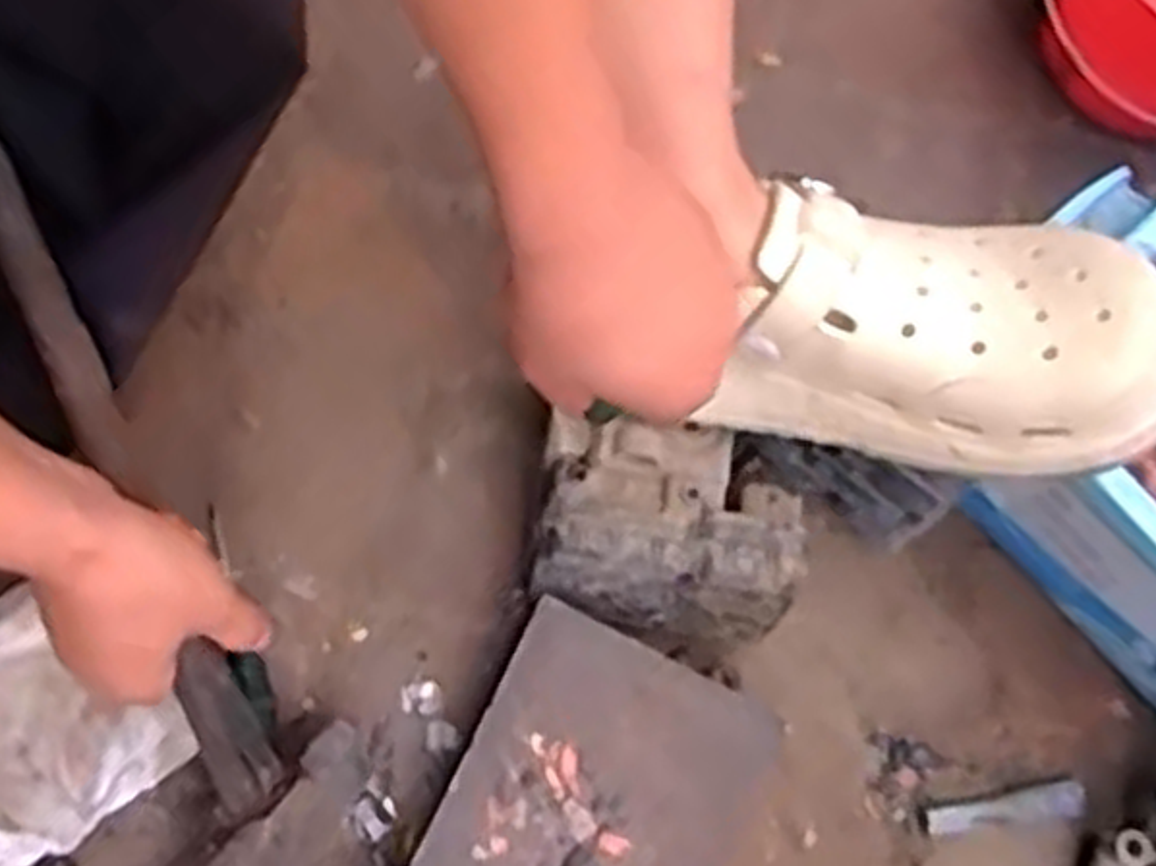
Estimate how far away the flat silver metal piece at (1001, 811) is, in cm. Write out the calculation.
Edges: (916, 818), (1087, 798)
Actual size ≈ 8.0 cm
Size in pixels = √((1087 − 916)² + (818 − 798)²) = 172 px
Focal length ≈ 1350 px
Distance from the camera = focal length × actual size ÷ size in pixels = 1350 × 8.0 ÷ 172 = 62.8 cm
